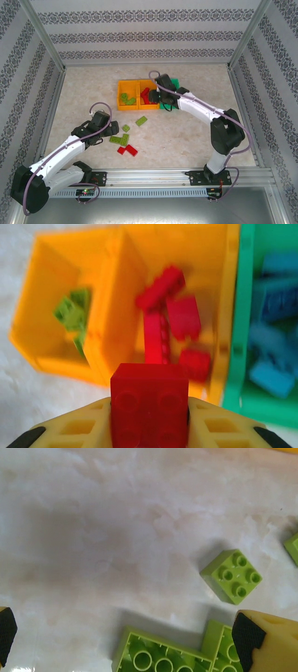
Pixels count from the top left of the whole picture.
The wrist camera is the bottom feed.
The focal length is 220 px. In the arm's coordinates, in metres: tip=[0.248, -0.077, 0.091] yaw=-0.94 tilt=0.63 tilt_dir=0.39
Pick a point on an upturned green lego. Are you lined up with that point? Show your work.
Upturned green lego: pixel (162, 654)
Spot straight below the gripper: (104, 598)
Error right in the image ≈ 0.040 m
Error up in the image ≈ -0.038 m
Image right, in the arm's axes = (cos(yaw), sin(yaw)) = (cos(-0.94), sin(-0.94)) = (0.590, -0.808)
Image up, in the arm's axes = (-sin(yaw), cos(yaw)) = (0.808, 0.590)
Move = error right · image right + error up · image up = 0.040 · (0.590, -0.808) + (-0.038) · (0.808, 0.590) = (-0.007, -0.055) m
New position = tip + move = (0.248, -0.077) + (-0.007, -0.055) = (0.241, -0.132) m
Length of the move = √((-0.007)² + (-0.055)²) = 0.055 m
Lined up (within 0.02 m)? 0.055 ≥ 0.02, so no
